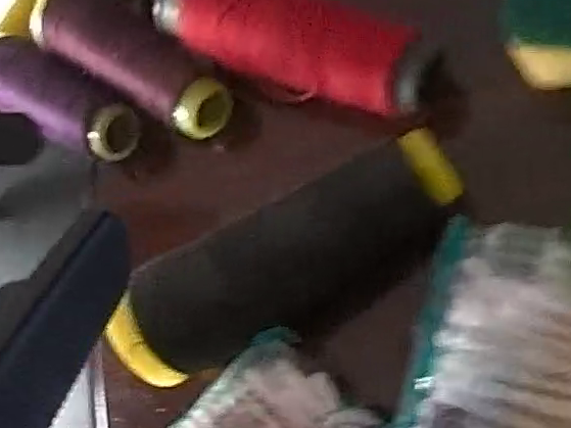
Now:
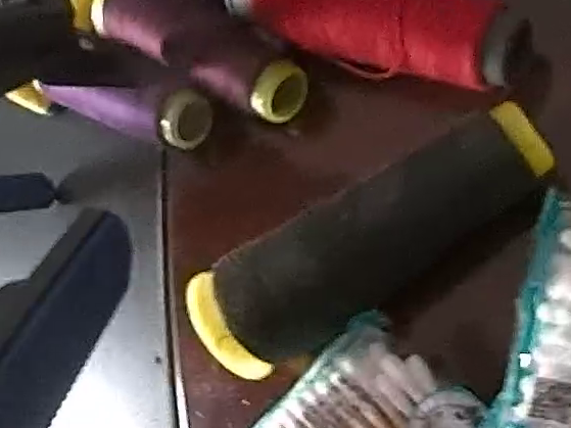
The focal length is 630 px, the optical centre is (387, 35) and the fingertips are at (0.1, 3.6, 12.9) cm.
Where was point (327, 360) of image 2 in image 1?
[235, 372]
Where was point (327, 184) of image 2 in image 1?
[243, 201]
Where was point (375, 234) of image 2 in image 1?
[285, 253]
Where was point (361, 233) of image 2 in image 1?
[272, 252]
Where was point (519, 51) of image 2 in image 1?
[433, 80]
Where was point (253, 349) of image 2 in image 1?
[167, 358]
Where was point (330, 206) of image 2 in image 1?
[243, 224]
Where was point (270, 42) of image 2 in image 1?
[196, 60]
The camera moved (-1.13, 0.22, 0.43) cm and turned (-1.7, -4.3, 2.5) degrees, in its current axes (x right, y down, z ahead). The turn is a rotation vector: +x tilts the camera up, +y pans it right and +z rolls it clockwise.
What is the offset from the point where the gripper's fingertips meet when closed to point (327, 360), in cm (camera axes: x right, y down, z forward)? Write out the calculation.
In image 1: (235, 372)
Lens distortion: too large to triangulate
Depth ≈ 16.7 cm
Right of the camera ≈ -1.8 cm
Down from the camera ≈ 9.5 cm
From the fingertips = (right, down, depth) - fingertips = (-1.8, 9.5, 16.7) - (0.1, 3.6, 12.9) = (-1.9, 5.9, 3.8) cm
Between the fingers? no
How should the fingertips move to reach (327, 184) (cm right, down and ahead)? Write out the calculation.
In image 1: (243, 201)
Lens distortion: too large to triangulate
Depth ≈ 21.8 cm
Right of the camera = (x - centre x) * depth / focal length = (327 - 387) * 21.8 / 630 = -2.1 cm
Down from the camera = (y - centre y) * depth / focal length = (184 - 35) * 21.8 / 630 = 5.2 cm
From the fingertips = (right, down, depth) - fingertips = (-2.1, 5.2, 21.8) - (0.1, 3.6, 12.9) = (-2.2, 1.6, 8.9) cm
Between the fingers? no
